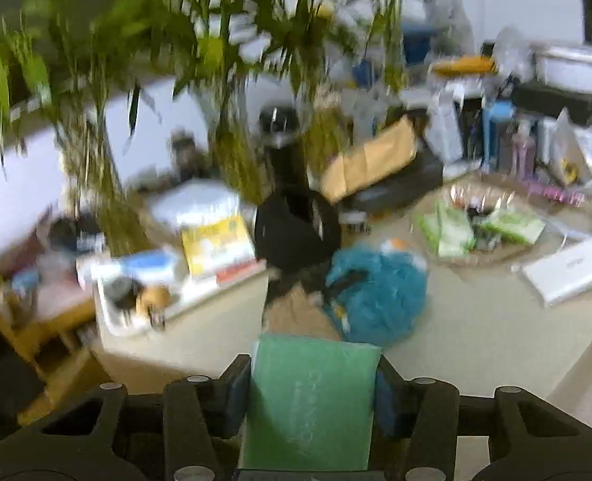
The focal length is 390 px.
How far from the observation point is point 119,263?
676 mm

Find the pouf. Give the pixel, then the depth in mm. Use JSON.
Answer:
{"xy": [374, 299], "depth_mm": 417}

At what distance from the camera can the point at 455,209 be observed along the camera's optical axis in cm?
63.2

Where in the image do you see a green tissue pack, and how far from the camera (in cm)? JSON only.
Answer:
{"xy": [310, 409], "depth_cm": 10.8}

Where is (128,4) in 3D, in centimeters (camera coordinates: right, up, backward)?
(-26.0, 36.8, -48.9)

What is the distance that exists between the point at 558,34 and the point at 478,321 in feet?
4.088

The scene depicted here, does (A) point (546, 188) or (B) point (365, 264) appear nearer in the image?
(B) point (365, 264)

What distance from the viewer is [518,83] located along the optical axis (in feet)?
2.598

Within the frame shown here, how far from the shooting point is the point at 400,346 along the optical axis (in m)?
0.469

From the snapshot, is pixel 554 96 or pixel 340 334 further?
pixel 554 96

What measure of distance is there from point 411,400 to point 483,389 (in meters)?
0.369

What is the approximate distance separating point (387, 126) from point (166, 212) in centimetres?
51.9

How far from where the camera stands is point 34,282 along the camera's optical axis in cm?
91.8

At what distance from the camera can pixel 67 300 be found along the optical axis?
2.773 ft

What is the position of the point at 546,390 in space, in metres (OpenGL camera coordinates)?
(0.287, -0.168, -0.360)

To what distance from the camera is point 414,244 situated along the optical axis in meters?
0.640

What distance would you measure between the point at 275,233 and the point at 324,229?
0.073 metres

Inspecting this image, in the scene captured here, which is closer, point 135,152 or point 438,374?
point 438,374

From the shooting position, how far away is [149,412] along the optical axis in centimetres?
8.5
